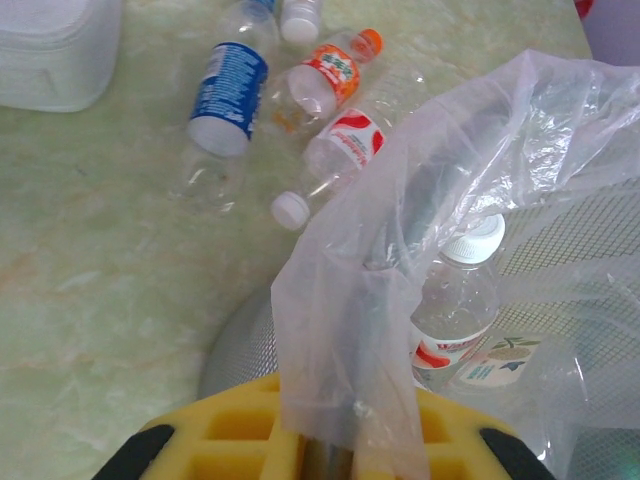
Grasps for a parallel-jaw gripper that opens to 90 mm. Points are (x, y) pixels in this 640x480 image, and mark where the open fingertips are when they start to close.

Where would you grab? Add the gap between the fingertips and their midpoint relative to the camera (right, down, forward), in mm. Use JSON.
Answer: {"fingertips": [[185, 88], [266, 121]], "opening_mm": 73, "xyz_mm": [-82, -118, 345]}

